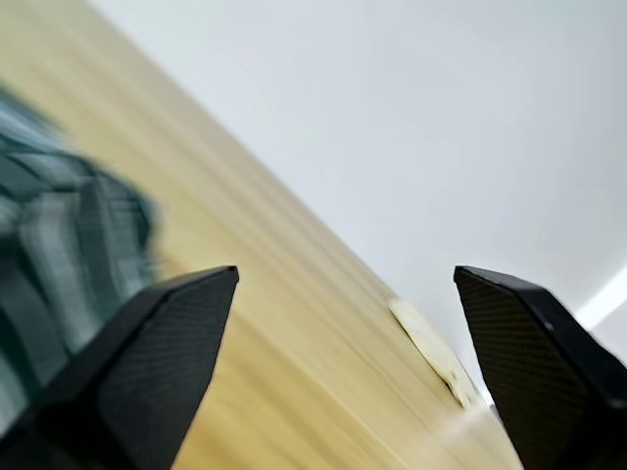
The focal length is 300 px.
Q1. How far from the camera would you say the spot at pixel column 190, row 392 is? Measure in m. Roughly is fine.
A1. It's roughly 0.08 metres from the lens.

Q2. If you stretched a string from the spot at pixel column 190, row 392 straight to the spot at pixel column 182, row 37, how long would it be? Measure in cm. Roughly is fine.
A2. 69 centimetres

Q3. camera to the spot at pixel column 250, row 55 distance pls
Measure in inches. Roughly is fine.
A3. About 23 inches.

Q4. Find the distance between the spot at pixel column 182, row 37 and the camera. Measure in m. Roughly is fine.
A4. Somewhere near 0.56 metres.

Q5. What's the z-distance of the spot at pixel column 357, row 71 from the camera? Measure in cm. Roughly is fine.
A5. The depth is 59 centimetres.

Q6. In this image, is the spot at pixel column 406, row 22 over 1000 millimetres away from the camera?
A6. nope

